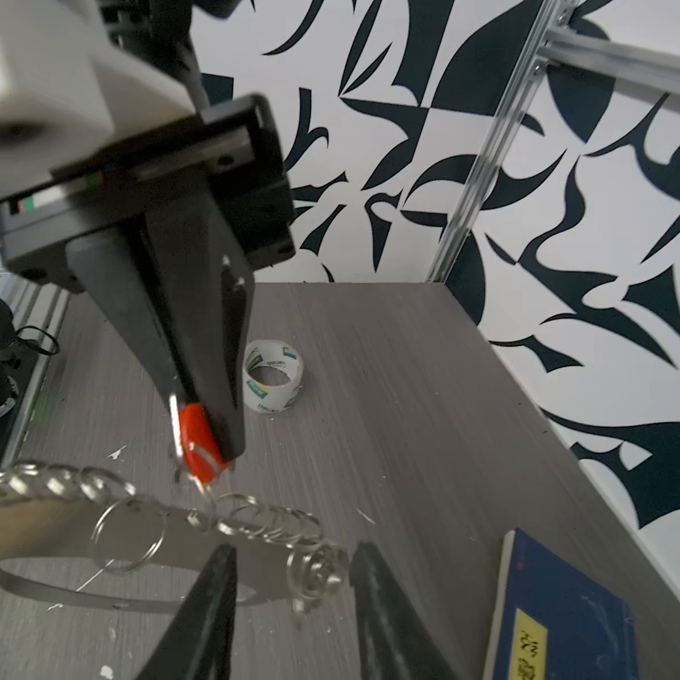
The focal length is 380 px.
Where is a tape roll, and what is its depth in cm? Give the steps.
Pixel: (267, 352)
Edges: (272, 340), (272, 412)
Span in pixels = 412 − 340 = 72 px
Actual span ≈ 9.9 cm
Distance = focal length × actual span ÷ span in pixels = 380 × 9.9 ÷ 72 = 52.2 cm
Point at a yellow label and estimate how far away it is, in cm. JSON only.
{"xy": [528, 638], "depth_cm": 35.7}
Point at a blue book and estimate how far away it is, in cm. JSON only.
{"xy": [562, 633], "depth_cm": 36.6}
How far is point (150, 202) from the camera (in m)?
0.118
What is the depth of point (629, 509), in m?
0.500
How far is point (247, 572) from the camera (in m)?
0.115
